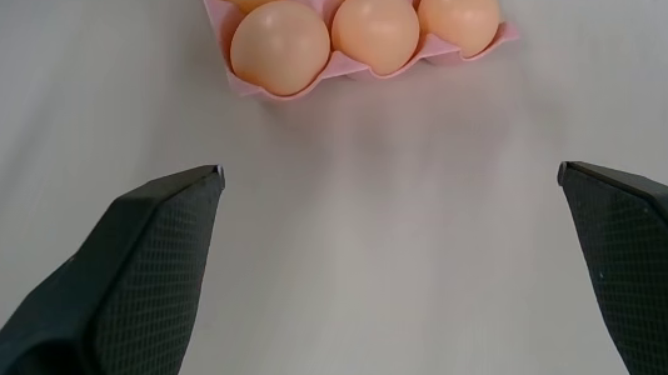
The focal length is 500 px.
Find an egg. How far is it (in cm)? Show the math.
Position in the image: (280, 50)
Endpoints: (240, 25), (323, 66)
Span in the image = sqrt((323 - 240)^2 + (66 - 25)^2) = 93 px
Physical span: about 3.6 cm
Distance = focal length * physical span / span in the image = 500 * 3.6 / 93 = 19.4 cm
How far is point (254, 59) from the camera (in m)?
0.191
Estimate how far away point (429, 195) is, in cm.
20.1
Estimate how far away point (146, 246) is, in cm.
6.6
